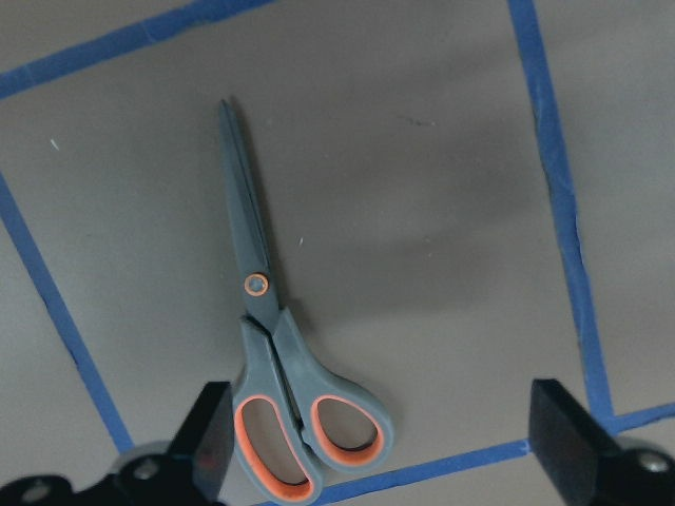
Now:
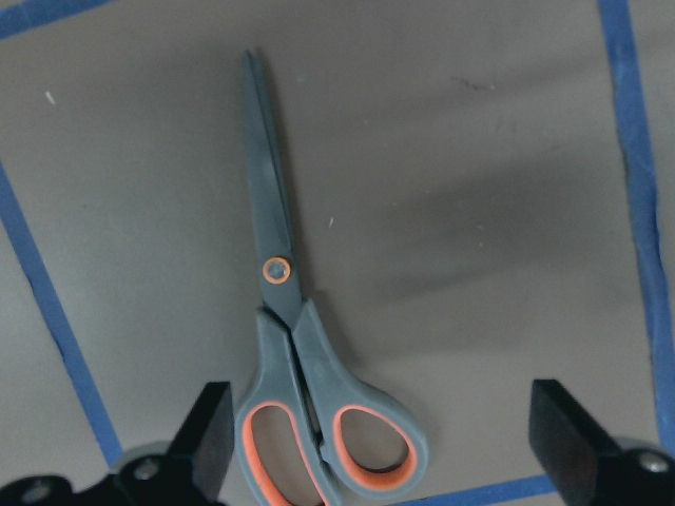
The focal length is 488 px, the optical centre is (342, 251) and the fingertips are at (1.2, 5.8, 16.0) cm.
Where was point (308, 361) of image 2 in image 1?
[287, 360]
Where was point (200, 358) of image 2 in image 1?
[195, 359]
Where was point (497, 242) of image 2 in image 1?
[443, 253]
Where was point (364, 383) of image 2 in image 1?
[336, 375]
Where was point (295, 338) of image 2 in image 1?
[275, 341]
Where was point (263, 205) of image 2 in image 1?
[242, 230]
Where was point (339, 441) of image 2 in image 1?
[317, 425]
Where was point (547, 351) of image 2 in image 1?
[492, 342]
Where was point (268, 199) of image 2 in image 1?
[246, 226]
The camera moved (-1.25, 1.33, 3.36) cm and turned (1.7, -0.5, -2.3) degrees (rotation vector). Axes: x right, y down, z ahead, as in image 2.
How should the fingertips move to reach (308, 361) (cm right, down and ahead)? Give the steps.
Same point in image 1: (287, 360)
Lens distortion: small
Without the rotation = (287, 360) rotated by (-1.7, 0.5, 2.3) degrees = (286, 373)
Disparity in x = 286 - 308 = -22 px
Pixels from centre = 286 - 342 = -56 px
Depth = (focal length * move right - pixels from centre * move ahead) / disparity = (488 * (-1.25) - (-56) * 3.36) / (-22) = (-610 - (-188.16)) / (-22) = -421.84 / (-22) = 19.2 cm
Right of the camera = (x - centre x) * depth / focal length = (308 - 342) * 19.2 / 488 = -1.3 cm
Down from the camera = (y - centre y) * depth / focal length = (361 - 251) * 19.2 / 488 = 4.3 cm
From the fingertips = (right, down, depth) - fingertips = (-1.3, 4.3, 19.2) - (1.2, 5.8, 16.0) = (-2.5, -1.5, 3.2) cm
If I closed now, would that point be between the fingertips? no
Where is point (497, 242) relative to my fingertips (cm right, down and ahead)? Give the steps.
Same point in image 1: (443, 253)
Lens distortion: small
Without the rotation = (443, 253) rotated by (-1.7, 0.5, 2.3) degrees = (447, 272)
Disparity in x = 447 - 497 = -50 px
Pixels from centre = 447 - 342 = 105 px
Depth = (focal length * move right - pixels from centre * move ahead) / disparity = (488 * (-1.25) - 105 * 3.36) / (-50) = (-610 - 352.8) / (-50) = -962.8 / (-50) = 19.3 cm
Right of the camera = (x - centre x) * depth / focal length = (497 - 342) * 19.3 / 488 = 6.1 cm
Down from the camera = (y - centre y) * depth / focal length = (242 - 251) * 19.3 / 488 = -0.4 cm
From the fingertips = (right, down, depth) - fingertips = (6.1, -0.4, 19.3) - (1.2, 5.8, 16.0) = (4.9, -6.2, 3.3) cm
If I closed now, would that point be between the fingertips? no
